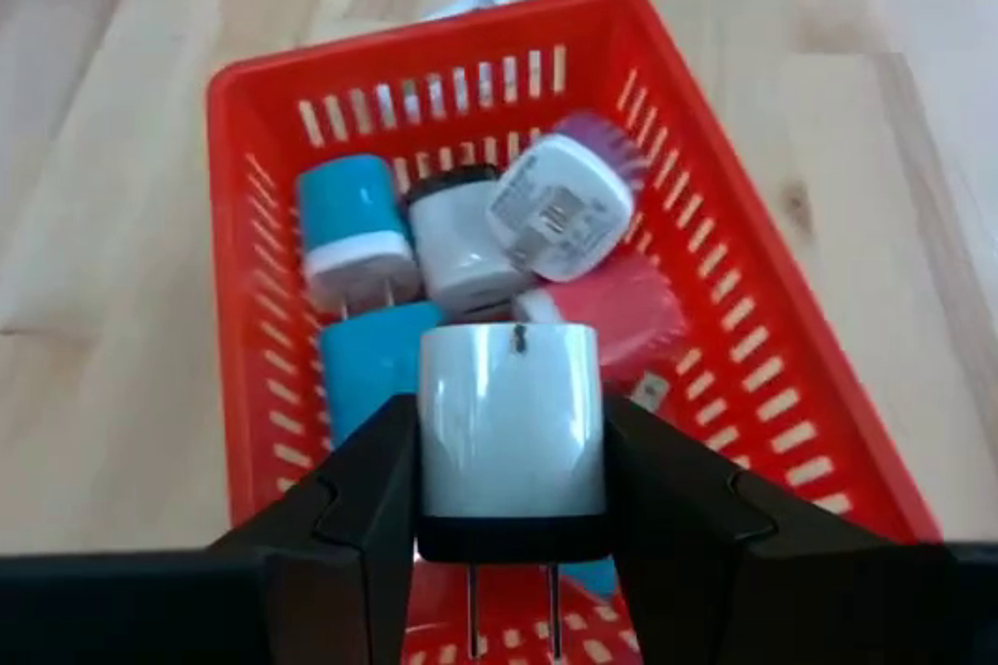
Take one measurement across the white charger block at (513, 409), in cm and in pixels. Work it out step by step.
Actual span ≈ 3.5 cm
Edge pixels: (513, 323), (513, 562)
Span in the image = 562 - 323 = 239 px
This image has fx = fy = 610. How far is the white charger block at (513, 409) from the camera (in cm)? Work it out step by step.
Depth = focal length × actual span / span in the image = 610 × 3.5 / 239 = 8.9 cm
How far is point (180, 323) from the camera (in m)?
0.189
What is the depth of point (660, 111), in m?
0.147
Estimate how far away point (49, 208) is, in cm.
21.1
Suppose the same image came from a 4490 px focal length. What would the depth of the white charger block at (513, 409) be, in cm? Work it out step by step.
Depth = focal length × actual span / span in the image = 4490 × 3.5 / 239 = 65.8 cm
